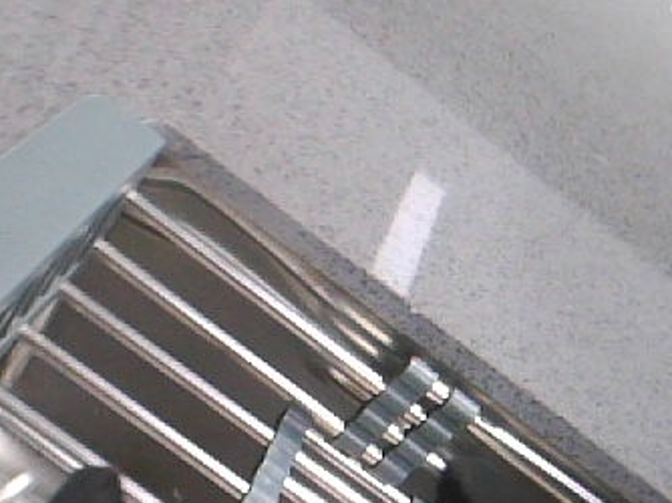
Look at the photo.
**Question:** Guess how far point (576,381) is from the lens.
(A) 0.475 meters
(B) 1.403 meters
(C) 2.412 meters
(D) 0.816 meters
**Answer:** (A) 0.475 meters

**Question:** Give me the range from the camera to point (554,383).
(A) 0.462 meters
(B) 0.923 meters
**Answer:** (A) 0.462 meters

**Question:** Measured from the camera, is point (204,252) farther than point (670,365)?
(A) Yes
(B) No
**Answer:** (B) No

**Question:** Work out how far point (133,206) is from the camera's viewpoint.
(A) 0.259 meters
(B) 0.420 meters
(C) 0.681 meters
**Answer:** (B) 0.420 meters

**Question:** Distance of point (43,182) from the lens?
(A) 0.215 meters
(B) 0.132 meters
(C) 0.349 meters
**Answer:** (C) 0.349 meters

